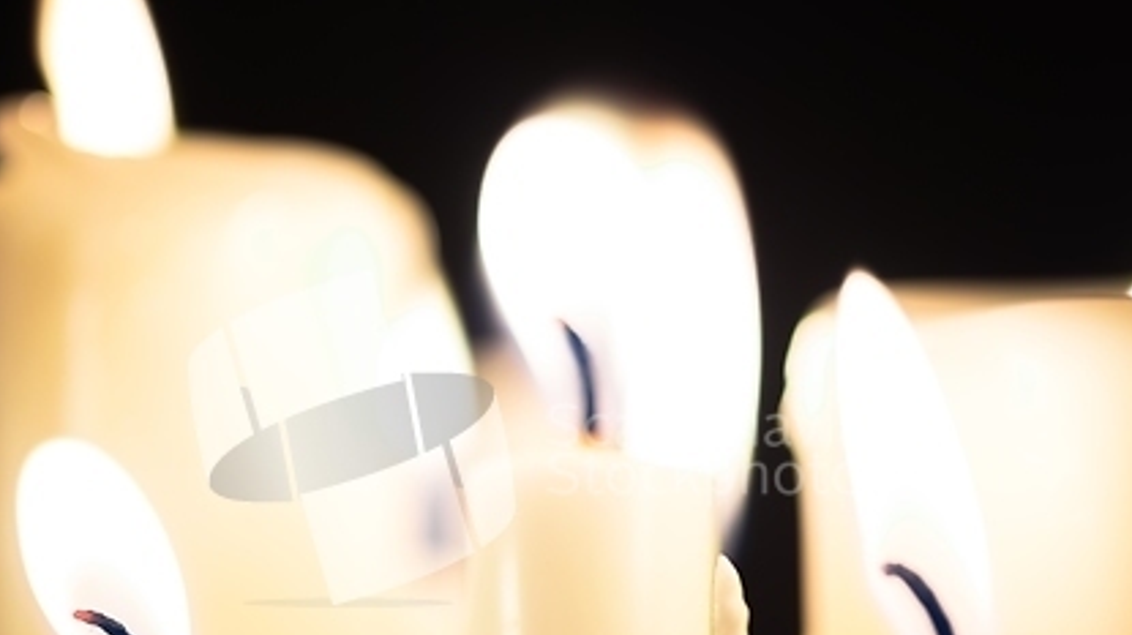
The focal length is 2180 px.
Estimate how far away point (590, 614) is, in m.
0.185
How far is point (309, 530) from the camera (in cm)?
20.4
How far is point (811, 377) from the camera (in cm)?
20.7
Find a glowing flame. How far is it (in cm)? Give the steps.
Pixel: (634, 276)
Edge pixels: (552, 107), (732, 510)
Span in pixels = √((732 − 552)² + (510 − 107)²) = 441 px
True span ≈ 4.2 cm
Depth = focal length × true span / span in pixels = 2180 × 4.2 / 441 = 20.8 cm
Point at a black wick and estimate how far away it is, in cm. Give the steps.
Pixel: (585, 377)
Edge pixels: (566, 322), (596, 434)
Span in pixels = √((596 − 566)² + (434 − 322)²) = 116 px
True span ≈ 1.1 cm
Depth = focal length × true span / span in pixels = 2180 × 1.1 / 116 = 20.7 cm
